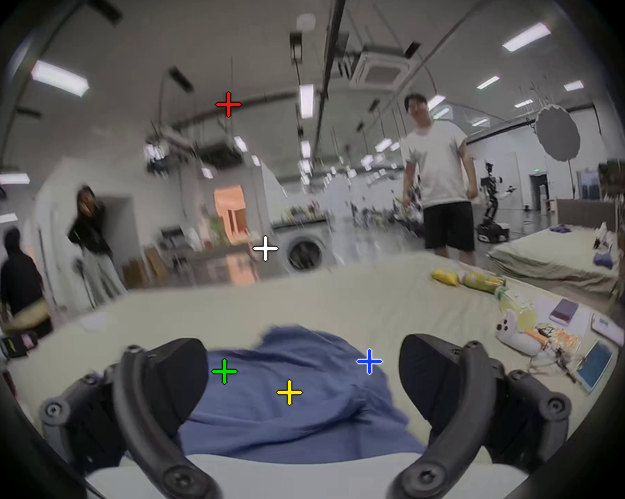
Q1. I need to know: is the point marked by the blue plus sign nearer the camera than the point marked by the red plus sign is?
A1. yep

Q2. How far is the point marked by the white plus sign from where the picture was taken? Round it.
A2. It's about 21 ft away.

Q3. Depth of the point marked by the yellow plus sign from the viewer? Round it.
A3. About 1 ft from the camera.

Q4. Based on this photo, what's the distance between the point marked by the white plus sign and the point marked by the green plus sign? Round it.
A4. About 21 ft.

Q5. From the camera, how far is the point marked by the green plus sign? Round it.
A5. Roughly 1 ft from the viewpoint.

